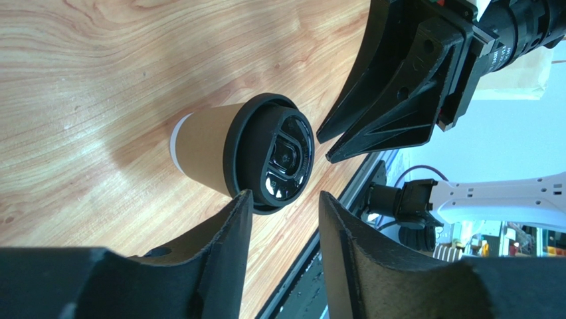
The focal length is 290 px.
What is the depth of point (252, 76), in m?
0.31
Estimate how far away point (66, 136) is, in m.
0.18
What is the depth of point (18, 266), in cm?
3.2
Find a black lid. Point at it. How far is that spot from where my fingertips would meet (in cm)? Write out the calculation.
Where the fingertips would meet: pixel (285, 197), depth ≈ 14.9 cm
Black lid: pixel (270, 139), depth ≈ 17.8 cm
Forward = object depth − fingertip depth = 17.8 − 14.9 = 2.9 cm
Right of the fingertips ≈ -1.0 cm
Down from the fingertips ≈ -3.2 cm
Total distance = √(forward² + right² + down²) = √(2.9² + (-1.0)² + (-3.2)²) = 4.4 cm
